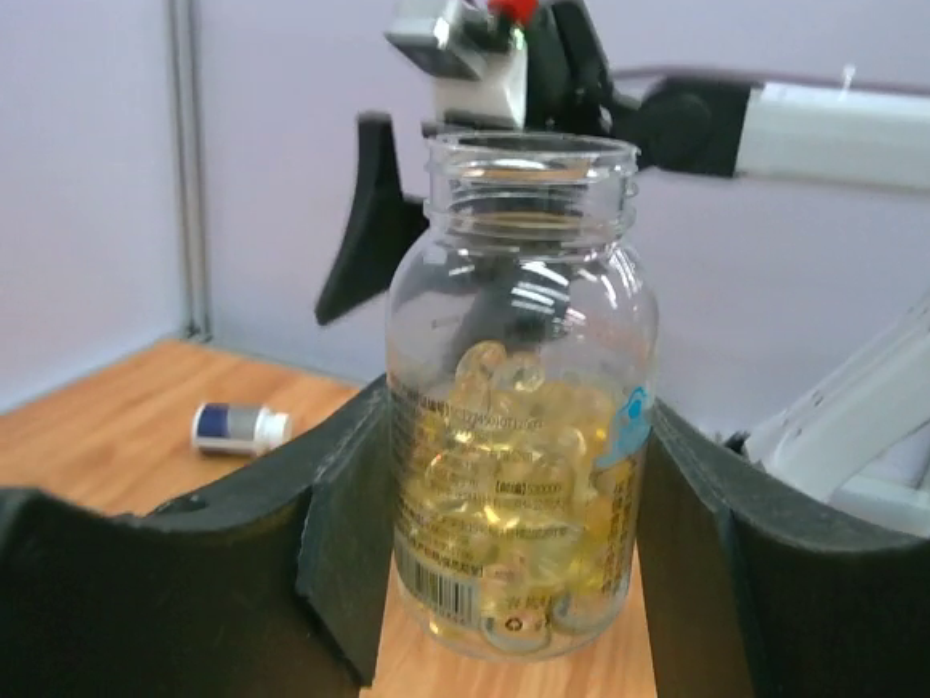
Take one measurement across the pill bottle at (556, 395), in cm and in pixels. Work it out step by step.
True size ≈ 4.7 cm
Opposite edges: (390, 395), (653, 395)
Apparent size = 653 − 390 = 263 px
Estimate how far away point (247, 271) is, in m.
0.886
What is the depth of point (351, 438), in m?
0.104
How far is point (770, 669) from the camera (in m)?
0.067
